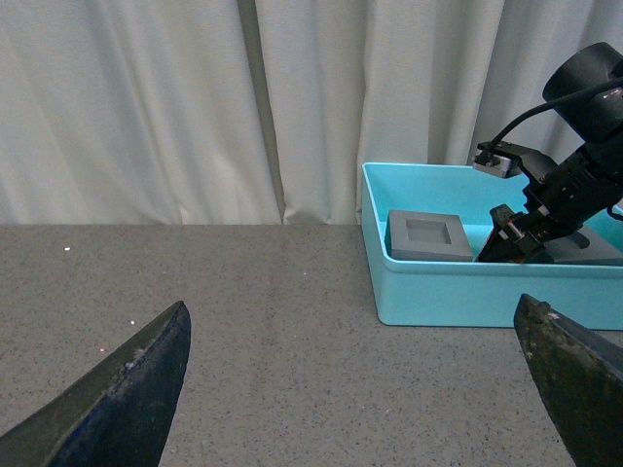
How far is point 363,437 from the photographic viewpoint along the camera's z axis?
1.117 ft

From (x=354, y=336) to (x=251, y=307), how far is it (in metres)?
0.128

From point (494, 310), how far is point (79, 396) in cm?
44.2

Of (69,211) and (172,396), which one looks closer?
(172,396)

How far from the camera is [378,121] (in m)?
0.533

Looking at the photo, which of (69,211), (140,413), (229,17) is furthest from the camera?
(69,211)

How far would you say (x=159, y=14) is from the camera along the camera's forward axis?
18.05 inches

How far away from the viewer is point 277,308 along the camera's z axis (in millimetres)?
470

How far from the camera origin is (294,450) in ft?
1.081

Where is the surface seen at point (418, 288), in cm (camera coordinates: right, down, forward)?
(11.2, 5.1, 40.6)

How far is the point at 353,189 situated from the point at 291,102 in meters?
0.176

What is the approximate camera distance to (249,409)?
1.183 feet

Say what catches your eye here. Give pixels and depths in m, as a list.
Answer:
- blue box (467,292): 0.410 m

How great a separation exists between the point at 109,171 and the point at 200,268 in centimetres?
19.7

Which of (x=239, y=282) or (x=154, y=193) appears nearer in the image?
(x=239, y=282)

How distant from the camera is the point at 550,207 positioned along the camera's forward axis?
1.222 feet

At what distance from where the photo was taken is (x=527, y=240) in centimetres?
39.6

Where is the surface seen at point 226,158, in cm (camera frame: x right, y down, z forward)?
(-12.4, -11.9, 56.9)
